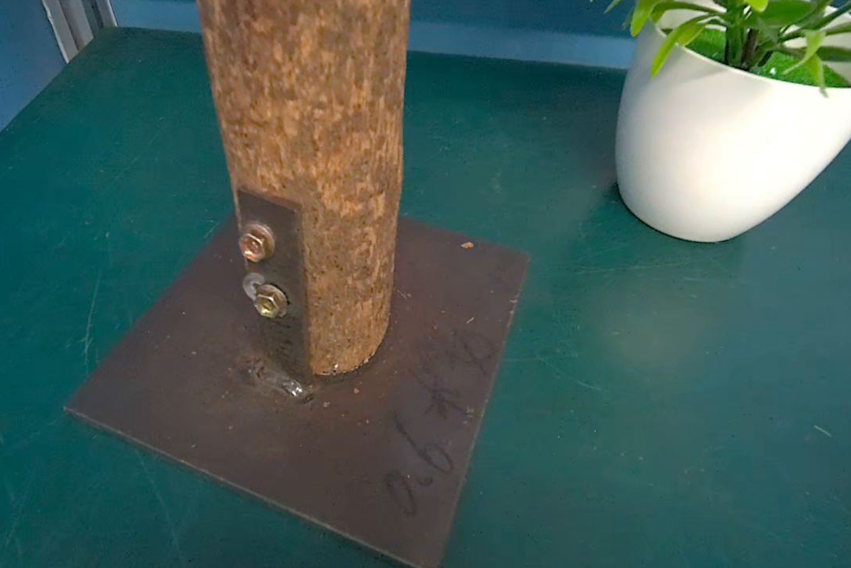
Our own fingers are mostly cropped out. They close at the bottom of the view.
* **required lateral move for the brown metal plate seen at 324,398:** Left.
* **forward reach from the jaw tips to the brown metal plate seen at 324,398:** 87 mm.
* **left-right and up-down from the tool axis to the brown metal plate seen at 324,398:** Left 25 mm and down 39 mm.
